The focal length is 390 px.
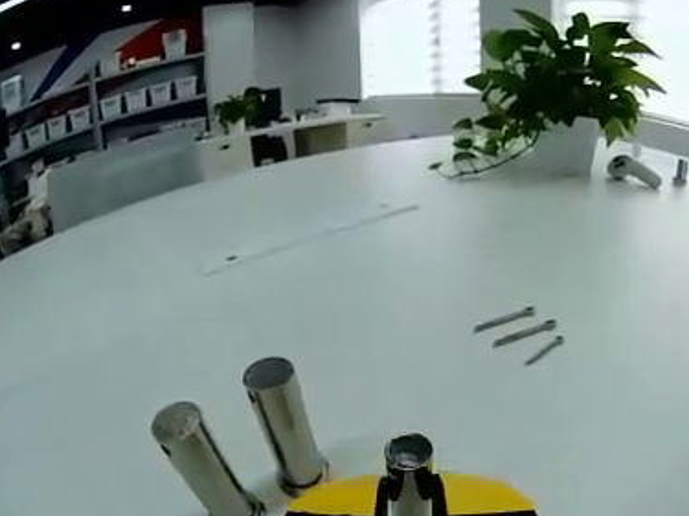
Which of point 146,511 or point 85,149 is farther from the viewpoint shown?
point 85,149

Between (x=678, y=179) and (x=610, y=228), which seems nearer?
(x=610, y=228)

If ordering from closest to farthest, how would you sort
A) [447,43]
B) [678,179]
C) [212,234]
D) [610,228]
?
[610,228] < [212,234] < [678,179] < [447,43]

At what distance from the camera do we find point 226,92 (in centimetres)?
482.5

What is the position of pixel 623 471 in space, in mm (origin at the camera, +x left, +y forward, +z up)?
(-129, 127, -98)

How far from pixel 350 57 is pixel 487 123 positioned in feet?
13.724

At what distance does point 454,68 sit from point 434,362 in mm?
3393

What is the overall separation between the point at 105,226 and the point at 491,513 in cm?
82.4

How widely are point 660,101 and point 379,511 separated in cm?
254.1

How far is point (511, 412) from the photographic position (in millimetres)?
179

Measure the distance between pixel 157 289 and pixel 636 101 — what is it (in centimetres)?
93.4

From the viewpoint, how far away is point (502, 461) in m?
0.151

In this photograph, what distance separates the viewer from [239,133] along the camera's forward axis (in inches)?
116.48

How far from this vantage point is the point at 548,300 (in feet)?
0.904

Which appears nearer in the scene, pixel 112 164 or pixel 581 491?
pixel 581 491

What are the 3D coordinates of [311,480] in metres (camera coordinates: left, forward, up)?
(0.017, 0.151, -0.096)

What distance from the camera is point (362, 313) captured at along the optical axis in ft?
0.947

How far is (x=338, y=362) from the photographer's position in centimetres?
23.7

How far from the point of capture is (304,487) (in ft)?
0.495

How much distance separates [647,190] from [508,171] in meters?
0.303

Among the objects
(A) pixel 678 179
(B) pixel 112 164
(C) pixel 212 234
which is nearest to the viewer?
(C) pixel 212 234

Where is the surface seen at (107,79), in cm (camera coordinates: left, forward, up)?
(306.6, 390.4, 231.5)

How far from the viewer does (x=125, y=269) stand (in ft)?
1.453
